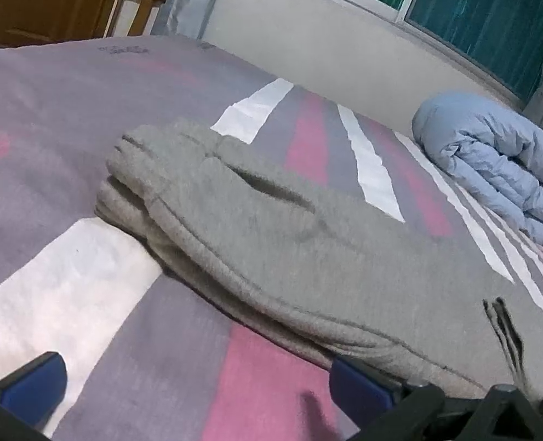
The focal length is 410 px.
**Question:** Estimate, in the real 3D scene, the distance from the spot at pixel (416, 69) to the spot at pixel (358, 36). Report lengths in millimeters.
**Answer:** 293 millimeters.

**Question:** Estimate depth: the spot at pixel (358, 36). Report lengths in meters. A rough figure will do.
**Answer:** 1.63 meters.

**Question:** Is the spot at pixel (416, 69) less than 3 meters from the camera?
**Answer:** Yes.

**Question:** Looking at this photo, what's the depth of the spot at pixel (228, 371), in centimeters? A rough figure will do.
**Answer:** 16 centimeters.

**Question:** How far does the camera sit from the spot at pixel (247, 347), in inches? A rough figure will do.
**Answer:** 7 inches.

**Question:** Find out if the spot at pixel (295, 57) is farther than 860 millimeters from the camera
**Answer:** Yes.

